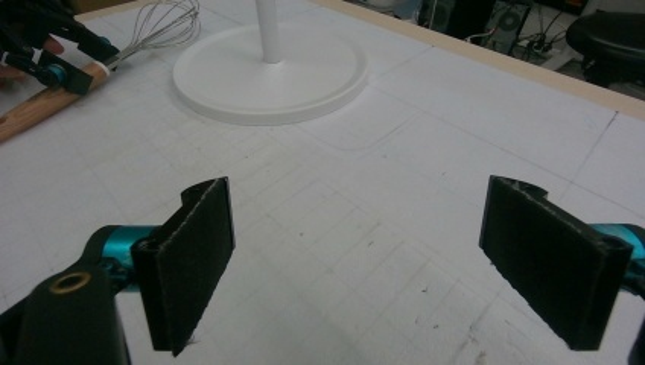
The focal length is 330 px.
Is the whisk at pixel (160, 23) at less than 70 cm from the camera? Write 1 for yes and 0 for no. 1
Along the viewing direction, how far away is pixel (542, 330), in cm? about 17.1 cm
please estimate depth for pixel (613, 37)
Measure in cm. about 90.0 cm
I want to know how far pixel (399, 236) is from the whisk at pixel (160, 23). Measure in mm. about 455 mm
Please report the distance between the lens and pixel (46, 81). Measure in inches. about 11.5 in
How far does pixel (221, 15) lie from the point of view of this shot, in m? about 0.481 m
